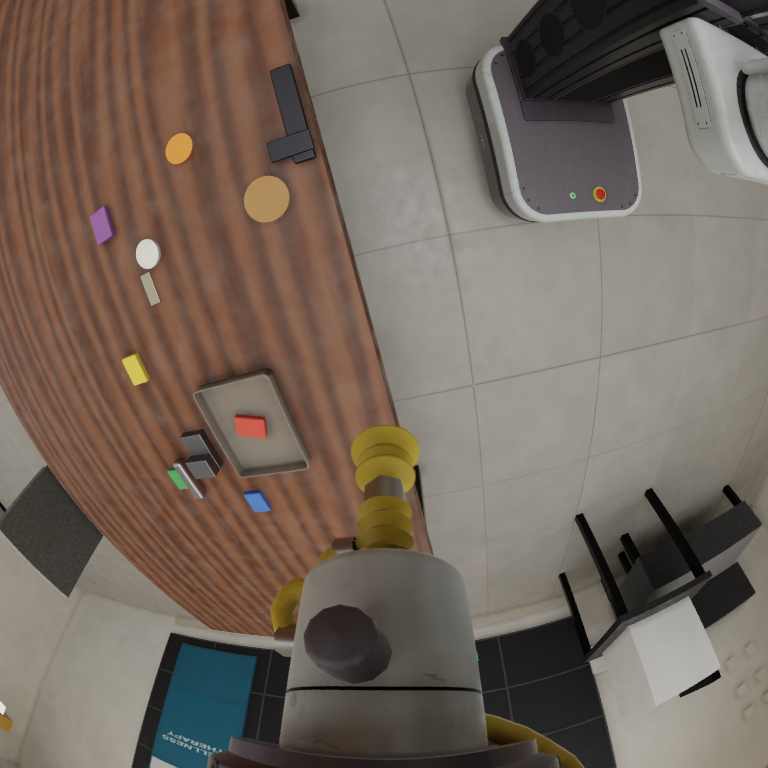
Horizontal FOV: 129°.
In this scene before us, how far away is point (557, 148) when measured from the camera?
0.709 metres

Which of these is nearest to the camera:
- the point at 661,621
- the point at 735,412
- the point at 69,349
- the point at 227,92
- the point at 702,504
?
the point at 227,92

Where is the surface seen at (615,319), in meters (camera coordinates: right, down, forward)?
(0.979, -0.273, 1.202)

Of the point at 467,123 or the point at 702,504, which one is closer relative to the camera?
the point at 467,123

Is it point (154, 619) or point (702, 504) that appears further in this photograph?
point (154, 619)

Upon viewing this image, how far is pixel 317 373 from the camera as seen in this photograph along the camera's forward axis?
48.2 cm

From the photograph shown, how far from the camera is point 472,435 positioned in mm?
1480

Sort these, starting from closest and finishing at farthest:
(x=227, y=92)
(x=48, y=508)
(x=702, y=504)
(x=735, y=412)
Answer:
(x=227, y=92), (x=48, y=508), (x=735, y=412), (x=702, y=504)

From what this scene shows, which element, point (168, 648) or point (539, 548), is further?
point (168, 648)

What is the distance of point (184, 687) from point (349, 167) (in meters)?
4.324

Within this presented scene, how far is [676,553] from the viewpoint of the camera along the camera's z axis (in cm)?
159.8

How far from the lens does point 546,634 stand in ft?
6.905

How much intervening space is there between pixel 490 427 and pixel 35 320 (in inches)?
62.89

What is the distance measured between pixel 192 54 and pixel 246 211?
0.870 ft

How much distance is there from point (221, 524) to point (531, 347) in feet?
4.005

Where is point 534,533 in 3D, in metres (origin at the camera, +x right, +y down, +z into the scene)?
(0.943, 0.937, 1.865)

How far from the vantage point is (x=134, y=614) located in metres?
2.866

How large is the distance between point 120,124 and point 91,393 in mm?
491

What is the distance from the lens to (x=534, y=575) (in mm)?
2147

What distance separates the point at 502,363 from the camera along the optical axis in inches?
51.54

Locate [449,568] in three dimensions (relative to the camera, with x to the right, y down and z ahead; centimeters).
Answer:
(1.4, 4.0, 6.6)

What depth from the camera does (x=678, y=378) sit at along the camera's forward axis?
1333mm

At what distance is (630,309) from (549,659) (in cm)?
265.6
